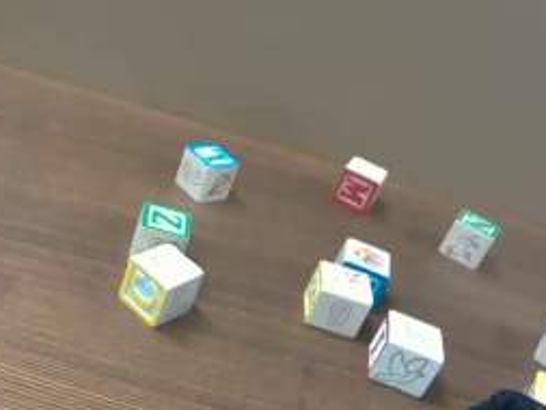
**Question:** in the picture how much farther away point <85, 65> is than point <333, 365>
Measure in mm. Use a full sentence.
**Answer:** Measured from the camera, point <85, 65> sits behind point <333, 365> by 197 mm.

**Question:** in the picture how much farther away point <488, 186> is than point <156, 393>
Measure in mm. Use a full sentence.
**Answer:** Measured from the camera, point <488, 186> sits behind point <156, 393> by 338 mm.

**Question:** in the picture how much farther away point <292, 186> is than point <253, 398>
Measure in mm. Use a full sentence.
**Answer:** Measured from the camera, point <292, 186> sits behind point <253, 398> by 219 mm.

